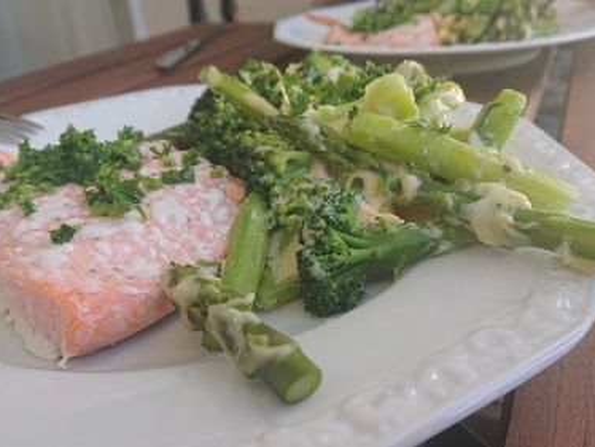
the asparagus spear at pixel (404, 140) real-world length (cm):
14.7
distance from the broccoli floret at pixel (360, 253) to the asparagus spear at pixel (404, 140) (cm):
5.3
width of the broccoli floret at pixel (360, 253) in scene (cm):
3.7
